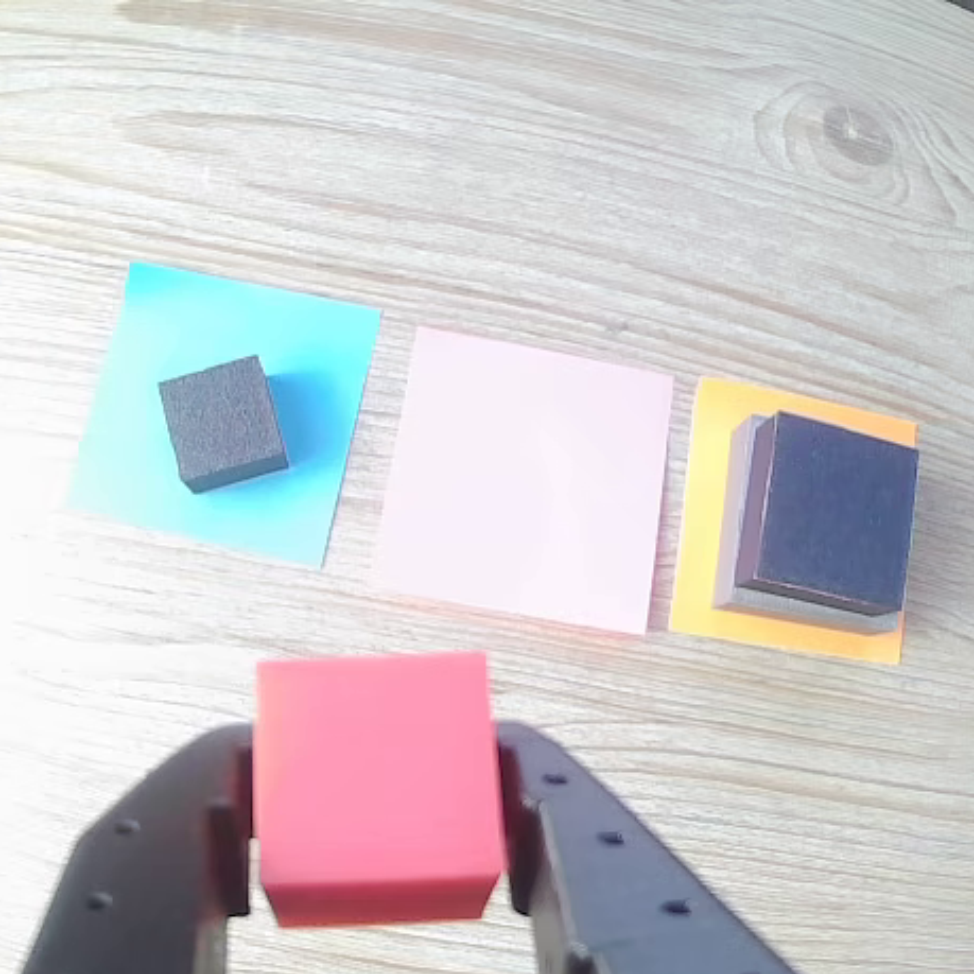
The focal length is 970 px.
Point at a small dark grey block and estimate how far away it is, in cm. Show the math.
Location: (223, 421)
Opposite edges: (208, 369), (237, 482)
Size in pixels = √((237 − 208)² + (482 − 369)²) = 117 px
Actual size ≈ 4.3 cm
Distance from the camera = focal length × actual size / size in pixels = 970 × 4.3 / 117 = 35.6 cm
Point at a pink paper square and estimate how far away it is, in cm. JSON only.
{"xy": [523, 478], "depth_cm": 36.2}
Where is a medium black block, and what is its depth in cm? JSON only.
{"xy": [830, 510], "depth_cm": 30.6}
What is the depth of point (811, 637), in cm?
34.7
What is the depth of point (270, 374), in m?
0.371
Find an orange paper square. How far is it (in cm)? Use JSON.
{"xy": [692, 510], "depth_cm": 35.8}
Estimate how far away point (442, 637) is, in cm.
34.9
